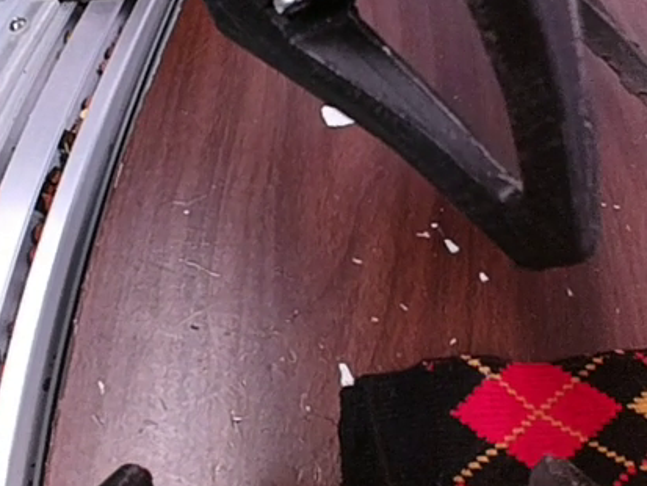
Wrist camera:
the surface at x=104, y=33 depth value (inches) ... 9.5
camera range to the surface at x=173, y=425 (inches) ... 6.0
the surface at x=397, y=350 to the surface at x=173, y=57 dist (inches) ... 6.5
distant one of the surface at x=503, y=8, the surface at x=397, y=350 ... surface at x=397, y=350
depth separation the surface at x=520, y=380 to the surface at x=173, y=57 (inches) ... 3.3
depth reading for the surface at x=527, y=362 (inches) ... 6.3
